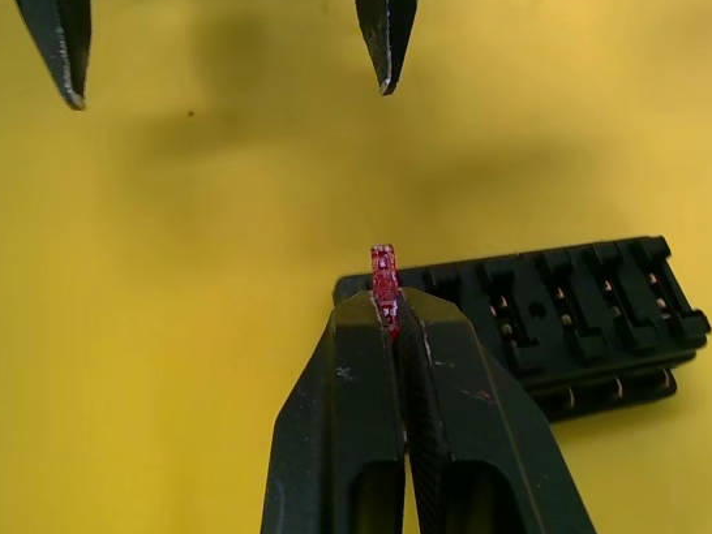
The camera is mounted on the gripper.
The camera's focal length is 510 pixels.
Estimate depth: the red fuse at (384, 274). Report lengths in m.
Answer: 0.101m.
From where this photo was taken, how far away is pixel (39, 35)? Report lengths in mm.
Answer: 108mm.
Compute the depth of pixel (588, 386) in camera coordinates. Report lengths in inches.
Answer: 5.2in.
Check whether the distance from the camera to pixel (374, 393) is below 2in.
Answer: No.
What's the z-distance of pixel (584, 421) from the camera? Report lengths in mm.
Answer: 139mm.
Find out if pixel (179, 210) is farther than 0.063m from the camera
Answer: Yes.
